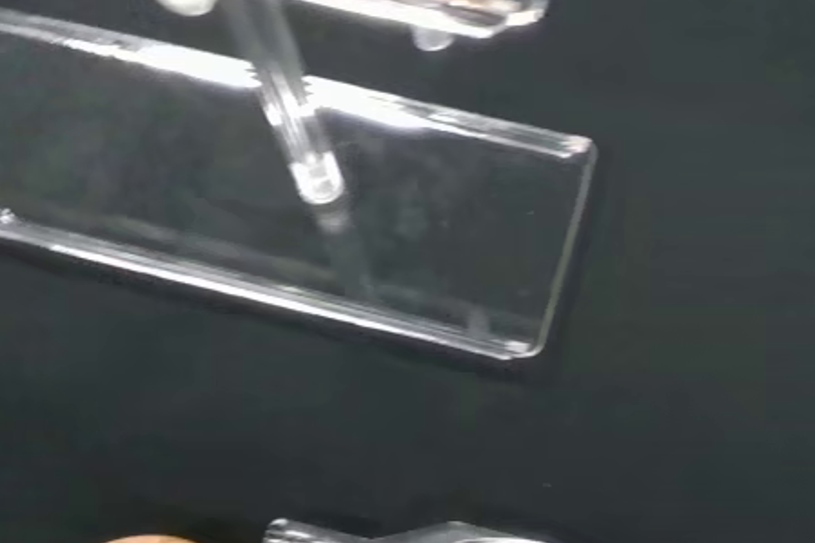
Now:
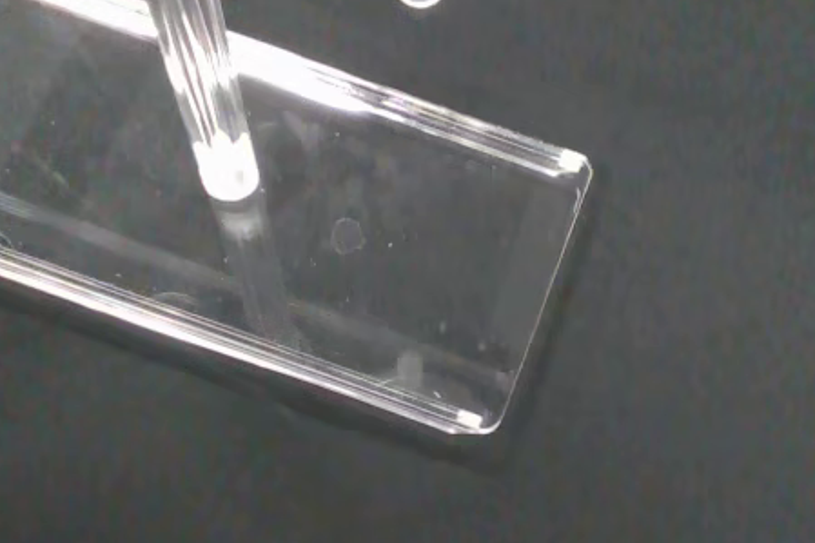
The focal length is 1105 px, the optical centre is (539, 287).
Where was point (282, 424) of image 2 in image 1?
[379, 363]
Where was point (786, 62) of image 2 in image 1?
[746, 42]
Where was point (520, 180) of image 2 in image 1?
[539, 164]
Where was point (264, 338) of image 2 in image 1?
[359, 303]
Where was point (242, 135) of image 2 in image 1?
[326, 153]
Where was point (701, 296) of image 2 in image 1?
[689, 236]
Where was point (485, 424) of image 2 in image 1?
[530, 348]
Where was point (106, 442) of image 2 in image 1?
[255, 388]
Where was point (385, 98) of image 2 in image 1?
[430, 113]
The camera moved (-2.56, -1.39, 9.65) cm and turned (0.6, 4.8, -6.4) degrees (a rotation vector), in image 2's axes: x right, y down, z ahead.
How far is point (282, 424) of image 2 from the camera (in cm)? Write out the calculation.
Match in image 1: (379, 363)
Lens distortion: small
Corrected for the turn = (379, 363) rotated by (-0.6, -4.8, 6.4) degrees = (275, 352)
Shift in y = 352 - 424 = -72 px
Pixels from centre = 352 - 287 = 65 px
Depth = (focal length · move down - pixels from centre · move ahead) / shift = (1105 · (-1.39) - 65 · 9.65) / (-72) = (-1535.95 - 627.25) / (-72) = -2163.2 / (-72) = 30.0 cm
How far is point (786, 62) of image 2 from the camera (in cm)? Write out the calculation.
Match in image 1: (746, 42)
Lens distortion: small
Corrected for the turn = (746, 42) rotated by (-0.6, -4.8, 6.4) degrees = (676, 76)
Shift in x = 676 - 786 = -110 px
Pixels from centre = 676 - 539 = 137 px
Depth = (focal length · move right - pixels from centre · move ahead) / shift = (1105 · (-2.56) - 137 · 9.65) / (-110) = (-2828.8 - 1322.05) / (-110) = -4150.85 / (-110) = 37.7 cm
